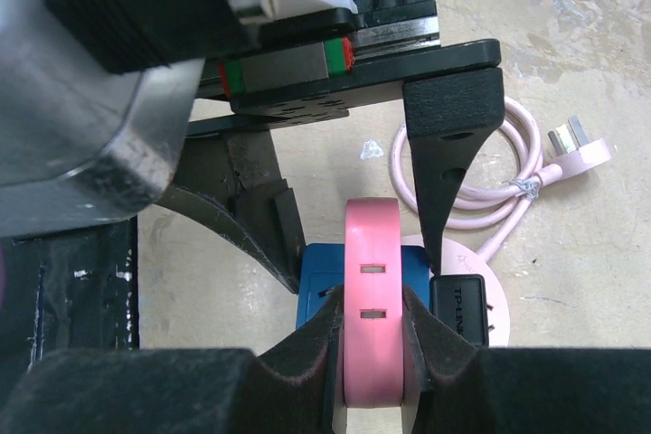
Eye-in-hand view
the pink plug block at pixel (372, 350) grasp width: 0.6 inches
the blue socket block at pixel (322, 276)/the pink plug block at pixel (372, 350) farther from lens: the blue socket block
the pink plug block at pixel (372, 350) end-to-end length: 2.4 inches
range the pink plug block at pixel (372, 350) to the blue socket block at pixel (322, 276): 3.0 inches
